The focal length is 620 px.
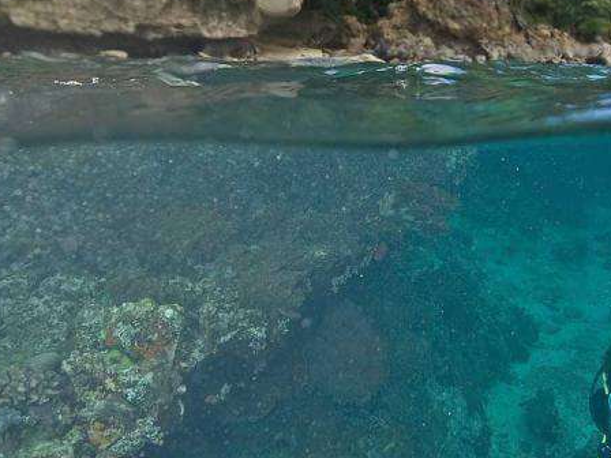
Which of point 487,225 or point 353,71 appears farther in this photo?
point 487,225

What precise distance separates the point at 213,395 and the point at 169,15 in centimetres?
829

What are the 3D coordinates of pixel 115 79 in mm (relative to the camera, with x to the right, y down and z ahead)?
(-3172, -2596, 11229)

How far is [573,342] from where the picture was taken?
16210 millimetres

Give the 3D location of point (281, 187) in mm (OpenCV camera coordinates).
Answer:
(-646, -1332, 19742)

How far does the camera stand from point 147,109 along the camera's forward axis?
1233 centimetres

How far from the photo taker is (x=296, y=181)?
781 inches

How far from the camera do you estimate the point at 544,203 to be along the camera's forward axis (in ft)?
99.2

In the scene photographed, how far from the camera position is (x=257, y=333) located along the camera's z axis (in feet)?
46.4

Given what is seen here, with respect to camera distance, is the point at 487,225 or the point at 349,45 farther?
the point at 487,225

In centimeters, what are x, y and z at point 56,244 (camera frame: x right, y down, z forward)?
(-586, 31, 1650)

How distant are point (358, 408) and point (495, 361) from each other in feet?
12.9

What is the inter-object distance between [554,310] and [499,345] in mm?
3340

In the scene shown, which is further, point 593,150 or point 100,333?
point 593,150

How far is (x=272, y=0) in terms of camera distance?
15162mm

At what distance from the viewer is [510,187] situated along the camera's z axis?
25.0 meters

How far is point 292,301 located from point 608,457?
25.7ft

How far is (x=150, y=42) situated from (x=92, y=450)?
337 inches

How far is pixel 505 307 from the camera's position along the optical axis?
1676 centimetres

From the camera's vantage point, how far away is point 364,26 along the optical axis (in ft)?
54.7

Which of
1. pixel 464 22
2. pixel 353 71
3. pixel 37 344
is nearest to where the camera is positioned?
pixel 353 71

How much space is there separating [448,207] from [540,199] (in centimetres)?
1303

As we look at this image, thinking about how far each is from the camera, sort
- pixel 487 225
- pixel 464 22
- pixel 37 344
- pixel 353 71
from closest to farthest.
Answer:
pixel 353 71 → pixel 37 344 → pixel 464 22 → pixel 487 225
